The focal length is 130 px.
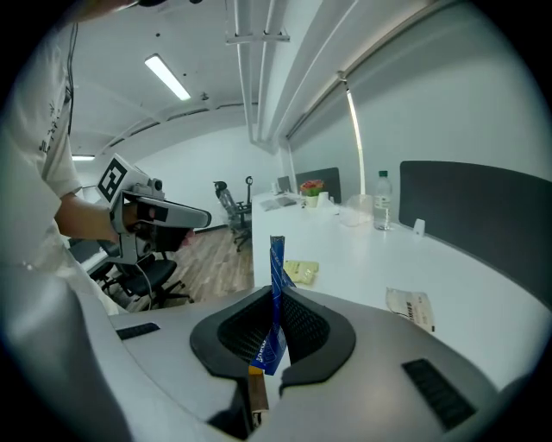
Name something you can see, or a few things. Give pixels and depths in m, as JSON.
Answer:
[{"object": "blue wrapper", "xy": [274, 298], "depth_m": 0.097}]

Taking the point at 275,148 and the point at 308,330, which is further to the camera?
the point at 275,148

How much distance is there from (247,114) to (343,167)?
1.580 m

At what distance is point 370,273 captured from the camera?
0.263 m

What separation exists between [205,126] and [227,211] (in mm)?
2548

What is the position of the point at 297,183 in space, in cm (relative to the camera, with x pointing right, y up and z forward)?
(24.4, 46.3, 144.6)

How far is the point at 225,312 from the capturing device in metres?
0.064

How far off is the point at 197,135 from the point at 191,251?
2780 millimetres

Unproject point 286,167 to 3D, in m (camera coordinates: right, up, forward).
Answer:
(0.201, 1.130, 2.466)

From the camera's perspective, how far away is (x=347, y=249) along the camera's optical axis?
1.223 feet

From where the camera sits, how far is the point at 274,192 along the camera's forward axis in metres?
1.948

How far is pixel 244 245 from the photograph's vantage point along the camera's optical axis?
88.72 inches

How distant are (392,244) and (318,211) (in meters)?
0.499

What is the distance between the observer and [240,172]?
120.18 inches

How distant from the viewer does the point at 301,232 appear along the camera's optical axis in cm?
55.7

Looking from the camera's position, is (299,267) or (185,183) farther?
(185,183)

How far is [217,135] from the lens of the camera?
270.4 centimetres

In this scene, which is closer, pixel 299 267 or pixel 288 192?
pixel 299 267
